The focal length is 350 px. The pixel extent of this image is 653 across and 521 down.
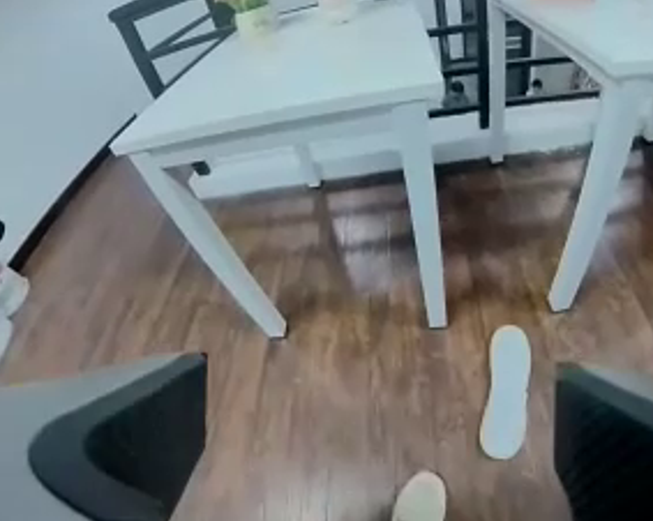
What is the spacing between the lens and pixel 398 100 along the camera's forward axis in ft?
1.585

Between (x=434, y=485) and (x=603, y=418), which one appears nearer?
(x=603, y=418)

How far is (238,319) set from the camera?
133.8cm

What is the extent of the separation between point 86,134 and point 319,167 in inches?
93.51

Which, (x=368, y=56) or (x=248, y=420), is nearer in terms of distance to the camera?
(x=368, y=56)

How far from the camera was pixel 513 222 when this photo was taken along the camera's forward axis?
1.232 metres

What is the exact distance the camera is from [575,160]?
131.8 centimetres

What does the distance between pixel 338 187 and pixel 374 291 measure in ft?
2.132

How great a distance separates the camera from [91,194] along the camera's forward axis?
2.473 m

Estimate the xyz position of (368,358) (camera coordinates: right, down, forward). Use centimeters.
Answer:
(12.4, 30.9, 109.3)

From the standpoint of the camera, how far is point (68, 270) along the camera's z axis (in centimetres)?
189.4

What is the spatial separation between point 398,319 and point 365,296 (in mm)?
152

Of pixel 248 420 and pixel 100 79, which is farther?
pixel 100 79

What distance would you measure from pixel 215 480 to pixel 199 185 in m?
1.459

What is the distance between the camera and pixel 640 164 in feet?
3.836

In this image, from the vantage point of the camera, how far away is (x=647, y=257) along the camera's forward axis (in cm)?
93.7

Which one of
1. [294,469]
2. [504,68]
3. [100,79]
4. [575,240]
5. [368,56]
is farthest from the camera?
[100,79]

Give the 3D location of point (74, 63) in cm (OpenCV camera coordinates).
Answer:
(-225.2, -157.1, 244.9)

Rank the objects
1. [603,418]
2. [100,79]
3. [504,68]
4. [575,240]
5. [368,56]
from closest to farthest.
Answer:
[603,418] → [368,56] → [575,240] → [504,68] → [100,79]

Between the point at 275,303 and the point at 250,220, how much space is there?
537 mm

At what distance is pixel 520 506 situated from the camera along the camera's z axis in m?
0.711

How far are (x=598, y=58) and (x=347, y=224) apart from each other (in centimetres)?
116.0

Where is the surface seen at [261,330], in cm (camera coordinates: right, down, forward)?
(-23.2, 25.3, 127.5)
